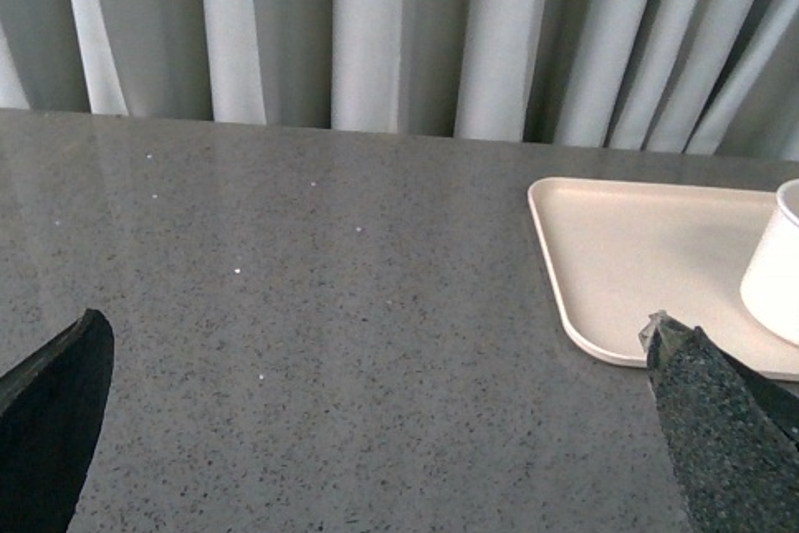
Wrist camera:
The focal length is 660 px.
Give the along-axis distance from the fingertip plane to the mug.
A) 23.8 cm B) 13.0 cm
A
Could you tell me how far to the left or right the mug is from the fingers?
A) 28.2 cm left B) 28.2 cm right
B
